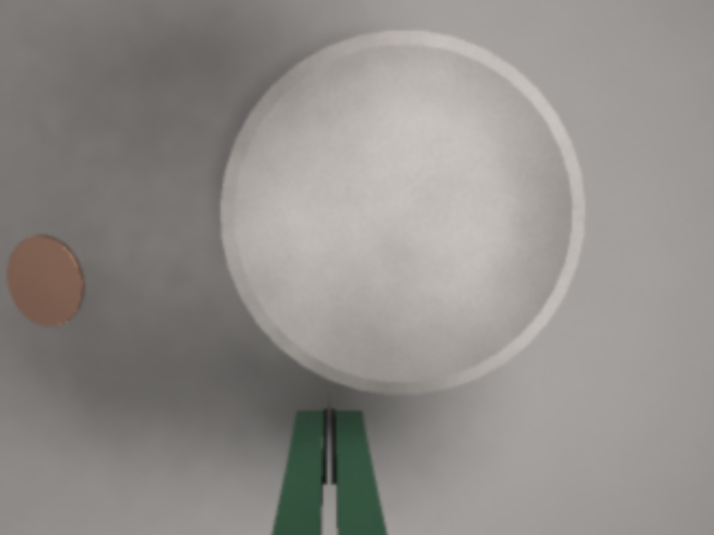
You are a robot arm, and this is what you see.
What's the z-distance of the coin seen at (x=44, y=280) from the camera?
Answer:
4.9 inches.
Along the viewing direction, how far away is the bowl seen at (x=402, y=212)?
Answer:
4.7 inches.
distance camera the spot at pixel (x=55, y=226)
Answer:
4.9 inches.
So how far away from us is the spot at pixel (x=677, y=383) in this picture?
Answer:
5.3 inches.
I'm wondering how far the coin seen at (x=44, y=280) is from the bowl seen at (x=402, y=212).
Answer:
3.7 inches.
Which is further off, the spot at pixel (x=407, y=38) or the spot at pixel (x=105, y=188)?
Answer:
The spot at pixel (x=105, y=188).
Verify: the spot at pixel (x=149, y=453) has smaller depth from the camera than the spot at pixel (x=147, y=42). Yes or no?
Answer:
No.
